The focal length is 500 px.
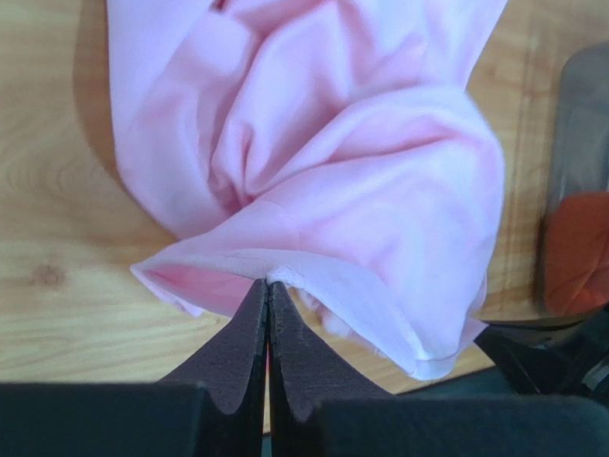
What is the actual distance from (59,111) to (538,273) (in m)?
0.45

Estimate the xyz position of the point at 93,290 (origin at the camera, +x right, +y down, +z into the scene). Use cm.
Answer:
(-11.0, 3.2, 25.4)

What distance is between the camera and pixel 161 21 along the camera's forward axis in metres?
0.24

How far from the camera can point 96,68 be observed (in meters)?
0.24

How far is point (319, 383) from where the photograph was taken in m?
0.08

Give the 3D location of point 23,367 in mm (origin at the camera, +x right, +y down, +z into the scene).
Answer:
(-139, 69, 238)

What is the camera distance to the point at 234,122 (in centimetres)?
25.9

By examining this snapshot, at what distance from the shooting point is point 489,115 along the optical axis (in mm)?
434

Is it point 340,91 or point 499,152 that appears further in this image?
point 499,152

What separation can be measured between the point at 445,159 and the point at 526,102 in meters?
0.21

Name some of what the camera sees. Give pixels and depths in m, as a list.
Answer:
- pink t-shirt [315,118]: 0.287 m

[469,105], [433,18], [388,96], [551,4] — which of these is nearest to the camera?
[388,96]

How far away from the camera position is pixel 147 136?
244 mm

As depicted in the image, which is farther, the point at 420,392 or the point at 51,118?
the point at 420,392

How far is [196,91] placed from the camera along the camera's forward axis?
0.845 ft

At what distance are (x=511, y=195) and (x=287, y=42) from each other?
286 mm

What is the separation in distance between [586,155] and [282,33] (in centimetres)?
40.3

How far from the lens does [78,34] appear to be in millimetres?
237
